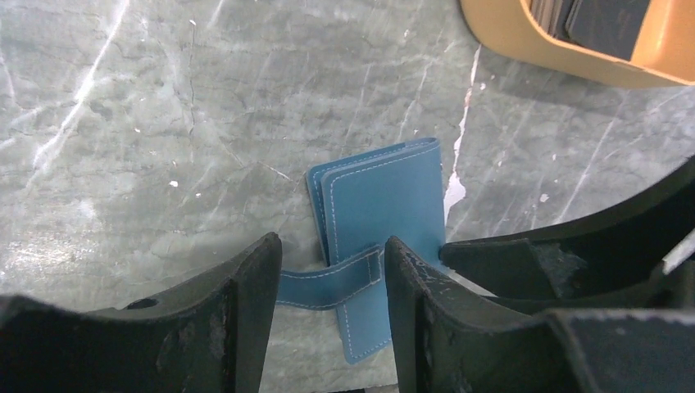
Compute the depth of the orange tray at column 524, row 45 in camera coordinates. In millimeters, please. about 178 millimeters
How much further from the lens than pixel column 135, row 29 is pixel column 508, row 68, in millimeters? about 74 millimeters
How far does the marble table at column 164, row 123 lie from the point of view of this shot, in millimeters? about 149 millimeters
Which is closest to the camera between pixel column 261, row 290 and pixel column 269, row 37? pixel column 261, row 290
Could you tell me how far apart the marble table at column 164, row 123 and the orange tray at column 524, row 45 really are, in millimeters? about 176 millimeters
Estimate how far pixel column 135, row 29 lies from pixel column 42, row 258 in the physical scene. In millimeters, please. about 100 millimeters
